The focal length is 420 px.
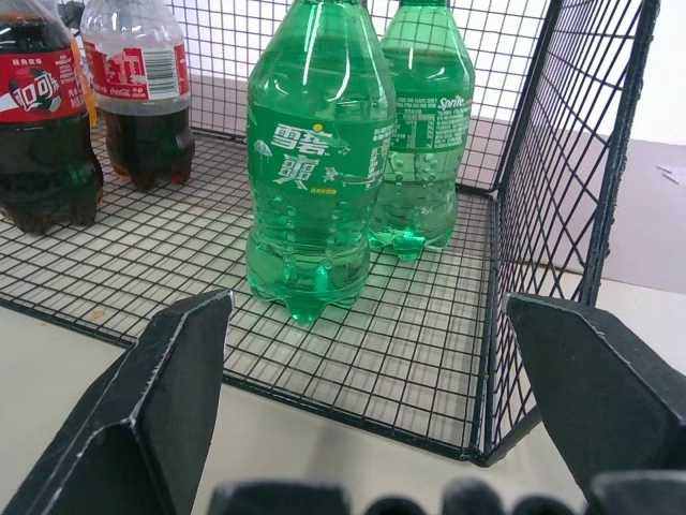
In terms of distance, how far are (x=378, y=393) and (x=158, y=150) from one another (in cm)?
22.9

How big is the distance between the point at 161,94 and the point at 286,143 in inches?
6.44

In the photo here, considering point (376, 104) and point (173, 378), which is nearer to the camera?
point (173, 378)

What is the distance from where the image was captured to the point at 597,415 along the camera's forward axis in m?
0.070

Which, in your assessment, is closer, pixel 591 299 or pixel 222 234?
pixel 591 299

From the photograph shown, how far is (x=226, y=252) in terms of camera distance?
259mm

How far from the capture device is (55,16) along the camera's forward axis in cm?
23.2

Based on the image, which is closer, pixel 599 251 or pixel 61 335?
pixel 599 251

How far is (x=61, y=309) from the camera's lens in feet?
0.658

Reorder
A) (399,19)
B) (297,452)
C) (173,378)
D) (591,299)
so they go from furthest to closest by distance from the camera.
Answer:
(399,19)
(297,452)
(591,299)
(173,378)

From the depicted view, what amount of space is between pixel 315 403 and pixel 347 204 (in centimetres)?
8.5

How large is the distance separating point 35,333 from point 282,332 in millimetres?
110

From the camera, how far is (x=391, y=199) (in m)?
0.255

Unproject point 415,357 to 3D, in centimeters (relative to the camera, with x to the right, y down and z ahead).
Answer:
(3.8, 4.8, 20.5)

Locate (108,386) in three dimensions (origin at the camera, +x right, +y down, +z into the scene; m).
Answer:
(-0.034, 0.019, 0.062)

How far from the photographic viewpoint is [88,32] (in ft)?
0.847

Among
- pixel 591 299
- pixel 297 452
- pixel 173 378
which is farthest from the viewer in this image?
pixel 297 452

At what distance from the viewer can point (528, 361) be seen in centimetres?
9.4

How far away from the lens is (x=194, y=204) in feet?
1.005

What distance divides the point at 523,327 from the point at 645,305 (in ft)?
0.731

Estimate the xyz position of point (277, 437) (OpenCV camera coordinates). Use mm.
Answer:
(-23, 68, 160)

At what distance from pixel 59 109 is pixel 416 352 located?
0.754 ft

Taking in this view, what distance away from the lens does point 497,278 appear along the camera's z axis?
26.3 centimetres
